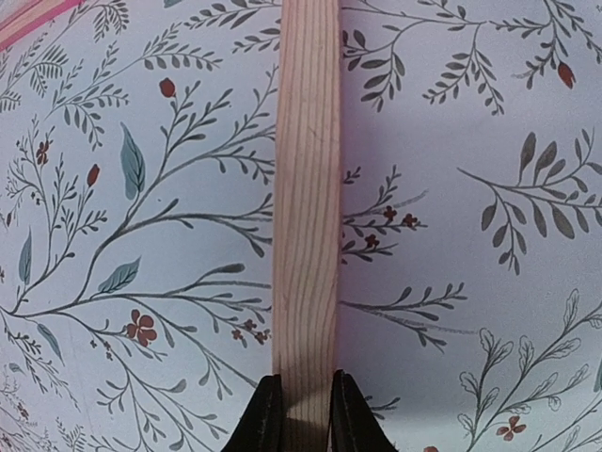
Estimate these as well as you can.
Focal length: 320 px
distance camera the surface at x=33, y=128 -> 12.8 cm
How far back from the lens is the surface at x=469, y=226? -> 9.2 cm
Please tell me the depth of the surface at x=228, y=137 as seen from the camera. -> 10.6 cm
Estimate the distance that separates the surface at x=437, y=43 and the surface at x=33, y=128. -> 19.9 cm
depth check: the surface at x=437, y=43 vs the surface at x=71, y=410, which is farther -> The surface at x=71, y=410
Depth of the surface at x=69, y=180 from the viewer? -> 12.1 cm
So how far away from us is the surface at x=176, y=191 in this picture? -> 11.0 cm
